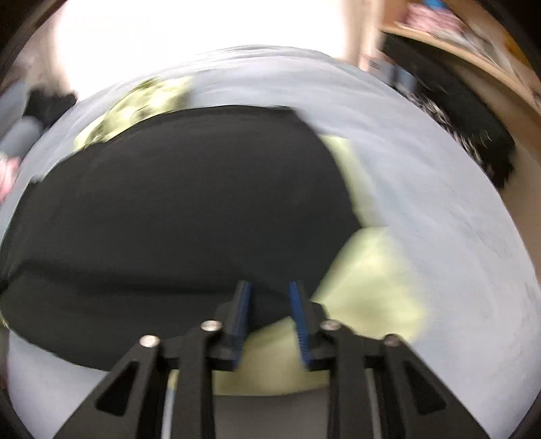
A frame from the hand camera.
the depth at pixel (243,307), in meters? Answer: around 0.092m
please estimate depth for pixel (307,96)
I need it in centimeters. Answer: around 29.7cm
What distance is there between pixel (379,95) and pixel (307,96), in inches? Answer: around 7.7in
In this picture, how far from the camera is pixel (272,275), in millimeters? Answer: around 119mm
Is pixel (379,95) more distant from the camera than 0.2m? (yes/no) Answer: yes
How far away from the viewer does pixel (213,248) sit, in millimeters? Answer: around 124mm
